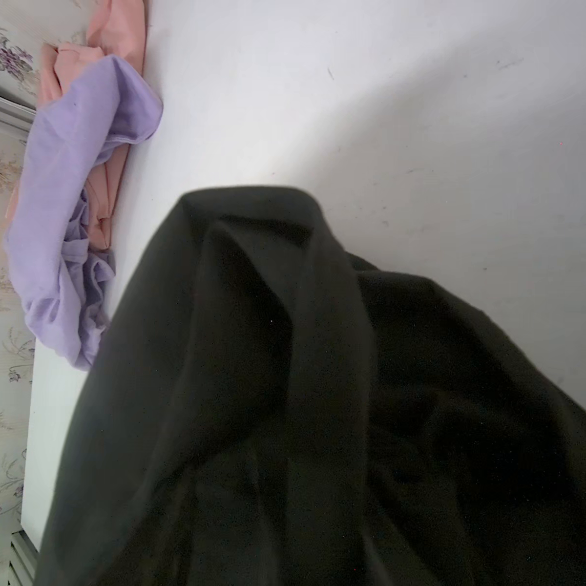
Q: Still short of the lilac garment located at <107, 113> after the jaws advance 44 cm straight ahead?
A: no
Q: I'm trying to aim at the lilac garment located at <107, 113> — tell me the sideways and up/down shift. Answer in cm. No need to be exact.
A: 15 cm to the left; 9 cm up
